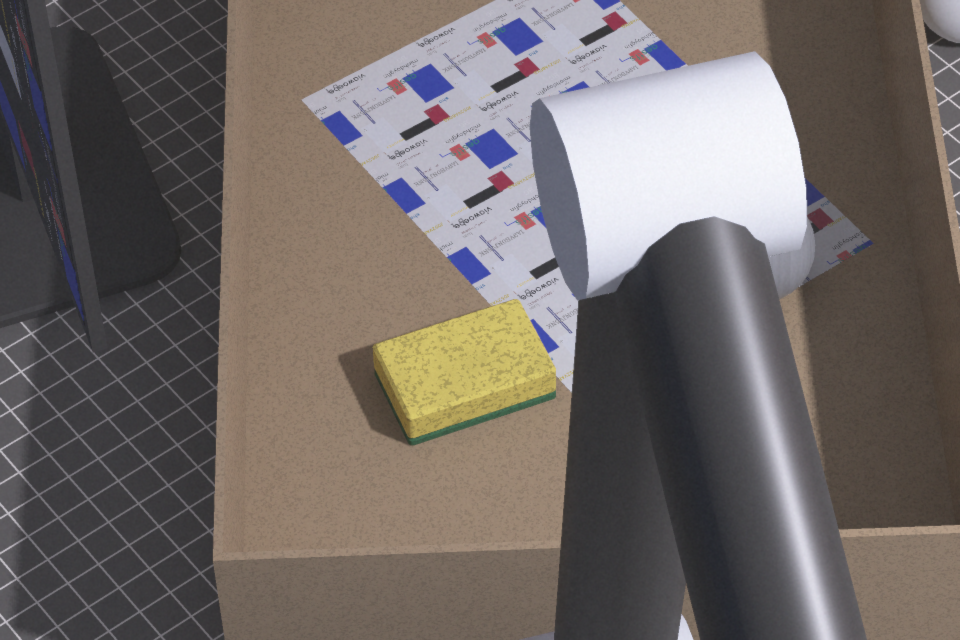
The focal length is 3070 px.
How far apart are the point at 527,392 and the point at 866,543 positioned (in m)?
0.260

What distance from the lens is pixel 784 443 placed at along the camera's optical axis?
1065 mm

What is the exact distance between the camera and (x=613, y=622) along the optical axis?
134.2 centimetres

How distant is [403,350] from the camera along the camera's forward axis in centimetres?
173.5

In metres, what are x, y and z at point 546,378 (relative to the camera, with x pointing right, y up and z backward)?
(0.037, -0.033, -1.726)

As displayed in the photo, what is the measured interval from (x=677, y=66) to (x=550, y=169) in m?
0.817

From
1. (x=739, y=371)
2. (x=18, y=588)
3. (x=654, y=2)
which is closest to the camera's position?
(x=739, y=371)

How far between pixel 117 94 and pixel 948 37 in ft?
1.686

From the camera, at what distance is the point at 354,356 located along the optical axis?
5.800 feet

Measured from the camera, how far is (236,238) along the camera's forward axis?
1717mm

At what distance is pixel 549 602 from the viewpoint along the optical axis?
5.169 ft

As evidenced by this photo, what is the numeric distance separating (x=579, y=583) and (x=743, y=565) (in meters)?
0.281

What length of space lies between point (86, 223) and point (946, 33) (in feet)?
1.767

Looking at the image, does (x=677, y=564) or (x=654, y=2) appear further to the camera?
(x=654, y=2)

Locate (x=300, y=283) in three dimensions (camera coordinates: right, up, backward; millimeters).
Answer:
(-105, 21, -1803)

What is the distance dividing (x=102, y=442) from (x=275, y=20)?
340 mm

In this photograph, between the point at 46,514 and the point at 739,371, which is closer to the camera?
the point at 739,371

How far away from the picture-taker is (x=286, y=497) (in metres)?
1.705

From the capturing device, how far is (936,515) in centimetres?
168.9

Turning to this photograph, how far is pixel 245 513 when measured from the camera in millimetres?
1699

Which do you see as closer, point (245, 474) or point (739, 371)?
point (739, 371)

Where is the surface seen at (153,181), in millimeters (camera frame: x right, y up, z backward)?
(-196, 83, -1847)

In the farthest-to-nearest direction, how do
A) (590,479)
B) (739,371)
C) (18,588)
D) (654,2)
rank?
(654,2)
(18,588)
(590,479)
(739,371)
